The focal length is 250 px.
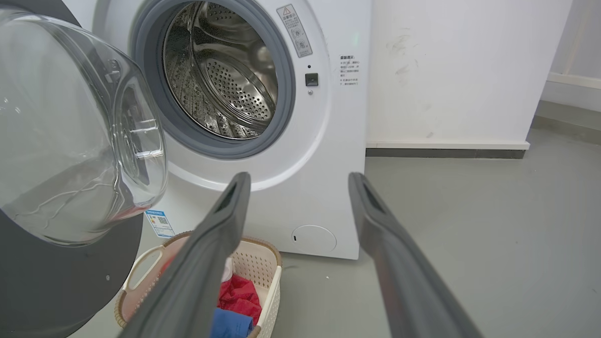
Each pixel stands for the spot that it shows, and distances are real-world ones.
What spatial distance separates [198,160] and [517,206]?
3.170 feet

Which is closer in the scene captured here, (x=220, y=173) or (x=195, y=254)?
(x=195, y=254)

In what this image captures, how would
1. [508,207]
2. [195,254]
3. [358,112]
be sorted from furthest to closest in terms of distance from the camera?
1. [508,207]
2. [358,112]
3. [195,254]

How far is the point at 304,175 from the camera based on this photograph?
1.725 feet

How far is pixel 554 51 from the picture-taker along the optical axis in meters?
0.788

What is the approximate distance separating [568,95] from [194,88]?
172.5 cm

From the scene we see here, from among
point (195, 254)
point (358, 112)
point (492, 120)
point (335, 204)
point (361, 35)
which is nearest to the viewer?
point (195, 254)

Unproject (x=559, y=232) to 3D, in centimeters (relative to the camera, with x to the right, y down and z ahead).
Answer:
(73.1, 18.1, 68.8)

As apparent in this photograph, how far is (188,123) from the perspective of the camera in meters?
0.596

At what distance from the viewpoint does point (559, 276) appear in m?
0.584

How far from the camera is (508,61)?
837 mm

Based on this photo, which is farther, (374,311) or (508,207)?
(508,207)

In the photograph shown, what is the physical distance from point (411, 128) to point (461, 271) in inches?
23.07

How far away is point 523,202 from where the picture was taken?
0.804 metres

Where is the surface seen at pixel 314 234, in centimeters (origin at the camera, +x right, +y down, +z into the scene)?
(3.3, 16.3, 62.1)

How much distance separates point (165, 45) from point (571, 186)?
1.313 m

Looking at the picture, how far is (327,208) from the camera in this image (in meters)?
0.565

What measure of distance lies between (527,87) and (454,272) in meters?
0.732

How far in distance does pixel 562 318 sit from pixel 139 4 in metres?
1.045

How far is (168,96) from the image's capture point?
56.5 cm

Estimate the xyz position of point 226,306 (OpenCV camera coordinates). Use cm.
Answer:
(-16.9, 30.9, 55.8)

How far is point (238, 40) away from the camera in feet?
2.549

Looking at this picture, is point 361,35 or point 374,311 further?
point 374,311
